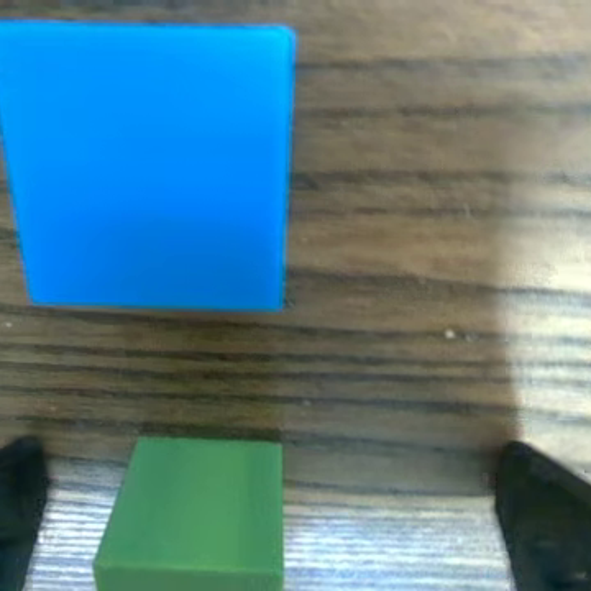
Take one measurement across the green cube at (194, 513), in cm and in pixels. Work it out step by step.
Physical size ≈ 2.5 cm
Edges: (112, 513), (281, 513)
Size in the image = 281 - 112 = 169 px
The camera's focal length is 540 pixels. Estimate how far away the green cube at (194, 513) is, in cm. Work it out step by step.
Distance from the camera = focal length * physical size / size in the image = 540 * 2.5 / 169 = 8.0 cm
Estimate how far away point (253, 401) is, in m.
0.09
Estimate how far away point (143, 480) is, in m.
0.09
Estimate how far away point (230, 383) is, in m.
0.09
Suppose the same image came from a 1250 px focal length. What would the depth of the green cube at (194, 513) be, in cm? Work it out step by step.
Distance from the camera = focal length * physical size / size in the image = 1250 * 2.5 / 169 = 18.5 cm
